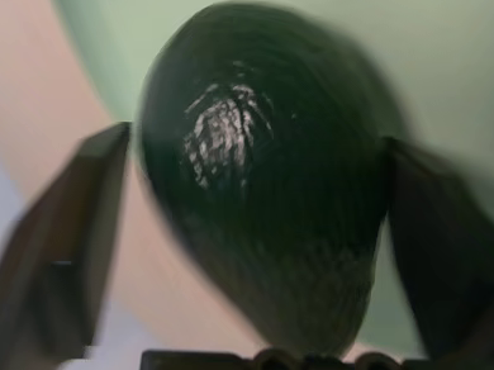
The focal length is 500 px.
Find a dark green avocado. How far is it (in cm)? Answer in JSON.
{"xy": [267, 115], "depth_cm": 10.4}
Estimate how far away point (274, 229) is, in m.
0.11
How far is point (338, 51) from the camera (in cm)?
11.8
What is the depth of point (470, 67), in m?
0.11
